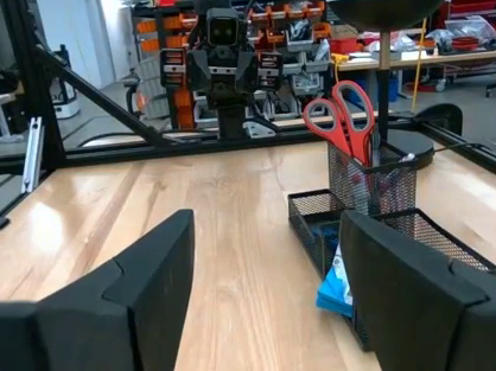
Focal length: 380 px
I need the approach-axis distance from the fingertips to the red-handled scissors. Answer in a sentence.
Only counting the approach direction, the red-handled scissors is forward of the fingertip plane by 31.0 centimetres.
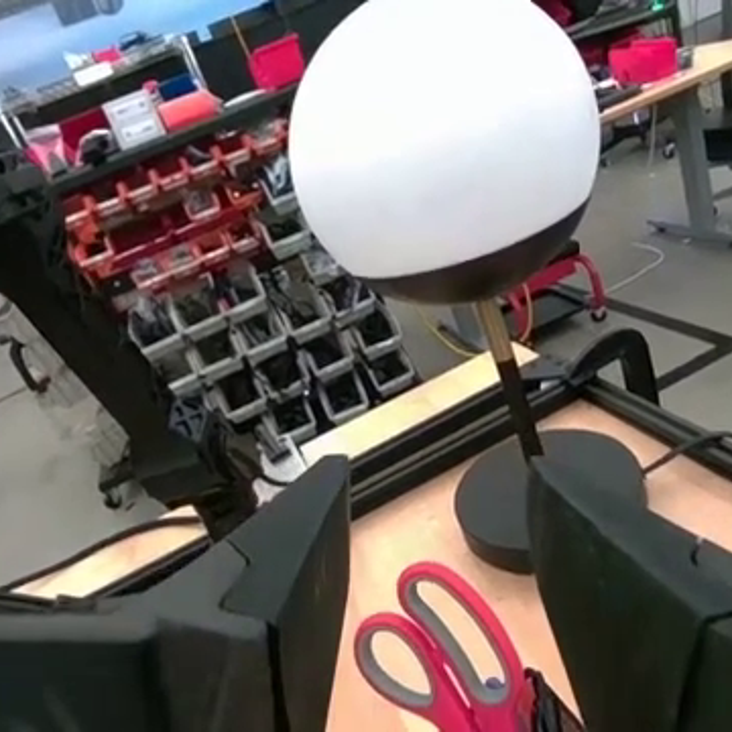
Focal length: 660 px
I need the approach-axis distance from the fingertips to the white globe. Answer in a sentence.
Only counting the approach direction, the white globe is forward of the fingertip plane by 28.3 centimetres.
